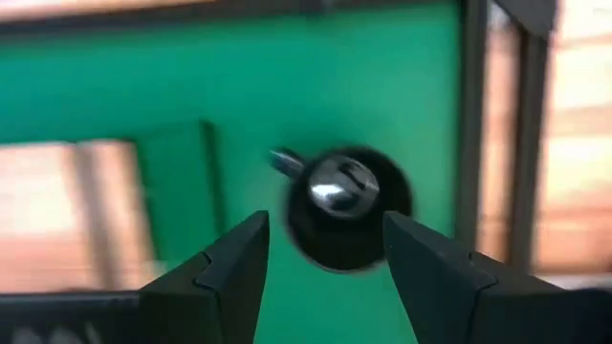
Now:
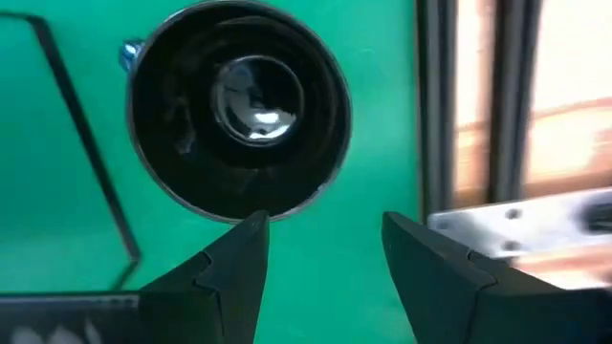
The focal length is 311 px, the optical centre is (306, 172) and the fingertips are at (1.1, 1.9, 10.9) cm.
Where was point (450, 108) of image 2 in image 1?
[480, 203]
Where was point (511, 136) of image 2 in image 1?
[524, 227]
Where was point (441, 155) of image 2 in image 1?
[472, 235]
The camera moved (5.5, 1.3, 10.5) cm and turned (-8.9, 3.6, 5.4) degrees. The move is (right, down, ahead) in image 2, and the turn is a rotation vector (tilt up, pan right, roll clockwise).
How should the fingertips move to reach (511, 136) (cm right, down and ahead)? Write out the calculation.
Match in image 1: (524, 227)
Lens distortion: small, but the point shifts too little to triangulate reliably
Depth by eye ≈ 24.5 cm
Right of the camera ≈ 16.3 cm
Down from the camera ≈ -2.9 cm
From the fingertips = (right, down, depth) - fingertips = (16.3, -2.9, 24.5) - (1.1, 1.9, 10.9) = (15.2, -4.8, 13.6) cm
Is that point where the fingertips would close? no
